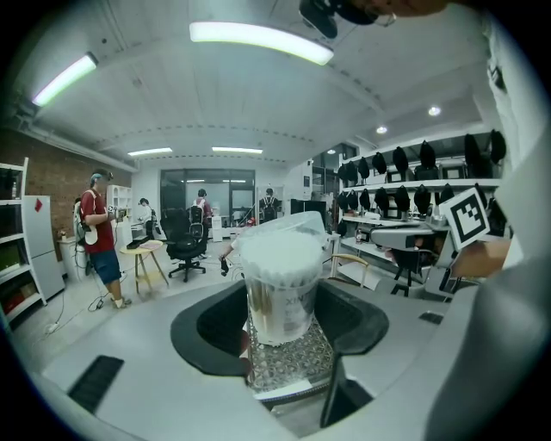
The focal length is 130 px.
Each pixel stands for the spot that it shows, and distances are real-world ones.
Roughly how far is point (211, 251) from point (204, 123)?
3.036 m

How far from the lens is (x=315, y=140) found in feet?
10.039

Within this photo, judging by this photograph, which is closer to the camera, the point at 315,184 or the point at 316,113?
the point at 316,113

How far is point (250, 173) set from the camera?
485.1 cm

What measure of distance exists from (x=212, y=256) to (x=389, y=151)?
3.789m

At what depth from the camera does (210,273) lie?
6.996 feet

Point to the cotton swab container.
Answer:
[281, 294]

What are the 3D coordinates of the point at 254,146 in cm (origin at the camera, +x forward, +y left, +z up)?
(347.7, 71.1, 212.0)

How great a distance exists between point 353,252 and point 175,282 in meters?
3.279

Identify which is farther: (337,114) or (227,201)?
(227,201)

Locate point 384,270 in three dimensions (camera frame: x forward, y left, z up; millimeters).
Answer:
(1714, -1737, -850)

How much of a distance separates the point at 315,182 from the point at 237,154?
363.9 cm

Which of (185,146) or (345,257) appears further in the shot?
(185,146)

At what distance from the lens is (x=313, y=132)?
2651 millimetres

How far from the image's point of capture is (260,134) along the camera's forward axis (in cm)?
281.6

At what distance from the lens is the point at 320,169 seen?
5.825 meters

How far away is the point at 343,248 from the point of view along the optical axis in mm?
2527

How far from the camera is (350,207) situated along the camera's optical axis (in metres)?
1.738
